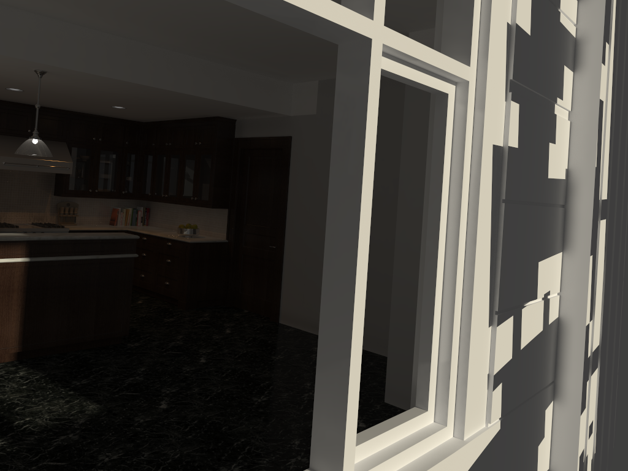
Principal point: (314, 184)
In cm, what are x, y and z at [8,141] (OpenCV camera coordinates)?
(-407, -56, 722)

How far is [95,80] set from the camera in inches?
207

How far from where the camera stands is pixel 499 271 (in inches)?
102

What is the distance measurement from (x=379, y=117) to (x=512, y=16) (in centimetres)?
326

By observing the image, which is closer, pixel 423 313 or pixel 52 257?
pixel 423 313

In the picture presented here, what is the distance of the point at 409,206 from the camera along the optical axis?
14.2ft

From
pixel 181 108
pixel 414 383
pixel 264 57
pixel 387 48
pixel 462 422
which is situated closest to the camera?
pixel 387 48

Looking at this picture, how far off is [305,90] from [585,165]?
3.96 metres

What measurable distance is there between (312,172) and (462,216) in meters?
4.14

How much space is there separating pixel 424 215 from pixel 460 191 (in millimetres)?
256

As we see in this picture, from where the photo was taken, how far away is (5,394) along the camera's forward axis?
401 centimetres

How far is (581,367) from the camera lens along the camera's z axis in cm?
321

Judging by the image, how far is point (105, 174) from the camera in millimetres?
8294

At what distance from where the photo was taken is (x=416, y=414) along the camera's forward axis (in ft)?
7.69

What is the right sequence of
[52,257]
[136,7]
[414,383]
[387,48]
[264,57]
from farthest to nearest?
[264,57]
[52,257]
[136,7]
[414,383]
[387,48]

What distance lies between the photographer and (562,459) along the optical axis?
10.7ft

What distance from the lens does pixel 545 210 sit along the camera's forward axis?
3.04 m

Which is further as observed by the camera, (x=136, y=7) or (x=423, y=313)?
(x=136, y=7)

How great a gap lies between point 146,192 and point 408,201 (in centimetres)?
543

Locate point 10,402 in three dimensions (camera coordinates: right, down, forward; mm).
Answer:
(-2171, 1558, 3875)

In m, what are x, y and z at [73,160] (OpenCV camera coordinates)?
(-3.53, -0.34, 7.93)

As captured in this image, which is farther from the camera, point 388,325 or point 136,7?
point 388,325

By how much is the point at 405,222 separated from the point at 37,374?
3.25 m
